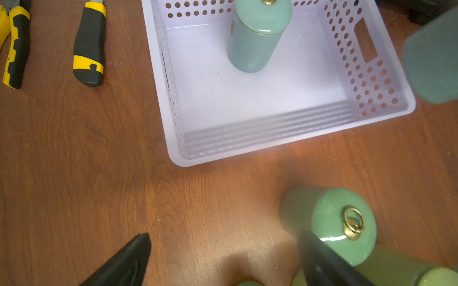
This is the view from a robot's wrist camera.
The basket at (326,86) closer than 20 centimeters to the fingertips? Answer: No.
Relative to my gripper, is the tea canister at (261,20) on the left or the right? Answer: Right.
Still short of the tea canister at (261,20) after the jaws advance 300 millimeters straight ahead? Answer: No.
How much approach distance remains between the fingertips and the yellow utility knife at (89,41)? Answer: 9.1 inches.
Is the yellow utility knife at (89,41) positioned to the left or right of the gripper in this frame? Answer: Left.
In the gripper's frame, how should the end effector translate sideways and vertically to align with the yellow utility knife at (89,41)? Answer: 8.4 inches to the left and 4.4 inches up.
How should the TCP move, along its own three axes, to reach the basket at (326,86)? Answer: 7.6 inches to the right, 1.7 inches up and 10.1 inches forward.
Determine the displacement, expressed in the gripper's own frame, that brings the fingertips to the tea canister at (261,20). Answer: 1.8 inches to the right, 5.1 inches up and 7.6 inches forward.
